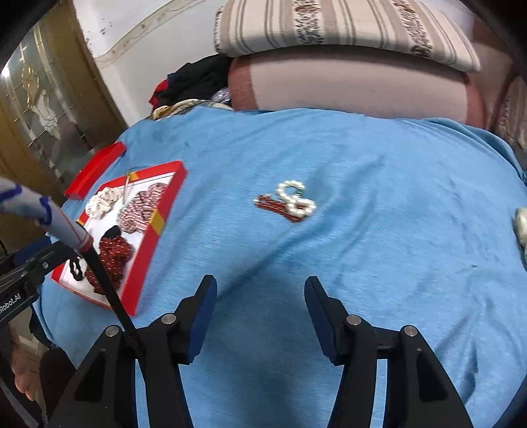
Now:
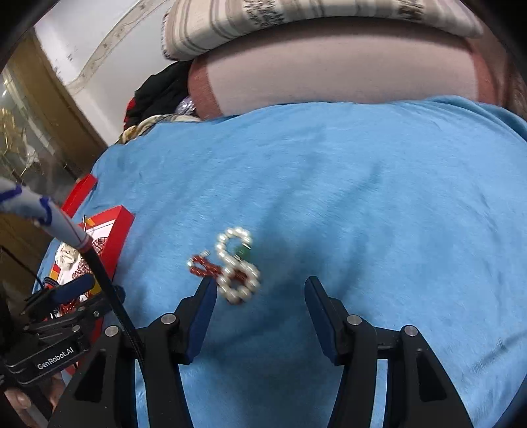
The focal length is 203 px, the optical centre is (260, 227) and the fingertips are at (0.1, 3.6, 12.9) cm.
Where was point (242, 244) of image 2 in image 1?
[298, 189]
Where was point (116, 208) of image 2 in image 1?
[172, 162]
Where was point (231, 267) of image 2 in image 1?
[291, 202]
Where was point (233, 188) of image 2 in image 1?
[282, 159]
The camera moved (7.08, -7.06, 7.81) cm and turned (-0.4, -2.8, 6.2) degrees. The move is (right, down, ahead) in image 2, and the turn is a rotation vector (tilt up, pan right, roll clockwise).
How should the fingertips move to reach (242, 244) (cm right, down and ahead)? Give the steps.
In image 1: (298, 189)
Lens distortion: small
Without the rotation = (298, 189) rotated by (0.4, 2.8, -6.2) degrees = (304, 183)
Shift in x = 304 - 242 = 62 px
Pixels from centre = 304 - 260 = 44 px
Depth = (focal length × move right - pixels from centre × move ahead) / shift = (203 × 7.08 - 44 × 7.81) / 62 = (1437.24 - 343.64) / 62 = 1093.6 / 62 = 17.6 cm
Right of the camera = (x - centre x) × depth / focal length = (242 - 260) × 17.6 / 203 = -1.6 cm
Down from the camera = (y - centre y) × depth / focal length = (244 - 227) × 17.6 / 203 = 1.5 cm
Offset = (right, down, depth) - fingertips = (-1.6, 1.5, 17.6) - (0.1, 3.6, 12.9) = (-1.7, -2.1, 4.7) cm
Between the fingers? no
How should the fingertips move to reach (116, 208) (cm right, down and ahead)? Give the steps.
In image 1: (172, 162)
Lens distortion: too large to triangulate
Depth ≈ 25.3 cm
Right of the camera ≈ -22.1 cm
Down from the camera ≈ -2.9 cm
Offset = (right, down, depth) - fingertips = (-22.1, -2.9, 25.3) - (0.1, 3.6, 12.9) = (-22.2, -6.5, 12.4) cm
Between the fingers? no
